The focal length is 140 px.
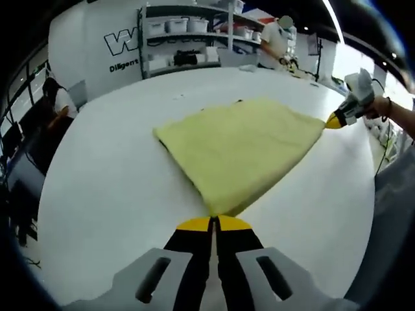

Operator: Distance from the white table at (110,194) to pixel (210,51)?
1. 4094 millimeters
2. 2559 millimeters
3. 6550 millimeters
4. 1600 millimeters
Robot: 2
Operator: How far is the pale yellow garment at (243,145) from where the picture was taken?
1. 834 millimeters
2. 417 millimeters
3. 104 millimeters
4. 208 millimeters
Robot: 4
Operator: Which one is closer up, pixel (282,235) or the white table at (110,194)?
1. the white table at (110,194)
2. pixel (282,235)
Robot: 2
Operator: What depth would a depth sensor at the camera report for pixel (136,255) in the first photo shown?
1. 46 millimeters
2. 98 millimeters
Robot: 2
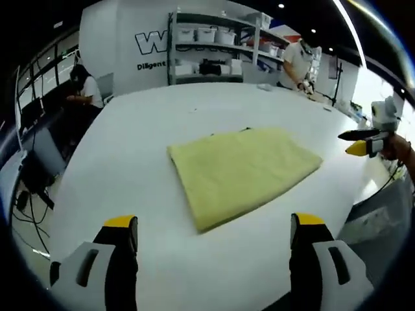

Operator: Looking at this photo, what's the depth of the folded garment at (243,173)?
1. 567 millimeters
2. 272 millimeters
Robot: 2
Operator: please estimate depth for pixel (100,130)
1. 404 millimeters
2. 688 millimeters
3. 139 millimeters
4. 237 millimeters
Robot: 1
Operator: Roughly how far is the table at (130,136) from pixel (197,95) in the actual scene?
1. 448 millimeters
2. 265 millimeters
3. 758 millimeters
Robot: 1
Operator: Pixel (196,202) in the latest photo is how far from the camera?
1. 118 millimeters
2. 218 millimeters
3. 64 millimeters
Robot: 2
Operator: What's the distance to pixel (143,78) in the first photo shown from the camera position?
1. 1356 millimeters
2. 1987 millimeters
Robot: 2
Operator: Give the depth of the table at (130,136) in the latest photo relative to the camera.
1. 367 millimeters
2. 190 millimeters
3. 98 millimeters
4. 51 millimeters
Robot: 1
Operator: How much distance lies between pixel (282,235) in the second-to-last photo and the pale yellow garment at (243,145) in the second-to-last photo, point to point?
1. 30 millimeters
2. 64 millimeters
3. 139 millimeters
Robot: 3
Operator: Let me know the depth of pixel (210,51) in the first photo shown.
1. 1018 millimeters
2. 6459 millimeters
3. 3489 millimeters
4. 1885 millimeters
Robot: 4
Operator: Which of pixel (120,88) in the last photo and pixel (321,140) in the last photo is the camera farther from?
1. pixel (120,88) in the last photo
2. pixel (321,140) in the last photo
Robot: 1
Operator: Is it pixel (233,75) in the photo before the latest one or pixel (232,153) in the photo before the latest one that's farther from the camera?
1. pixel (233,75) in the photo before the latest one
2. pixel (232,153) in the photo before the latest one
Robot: 1
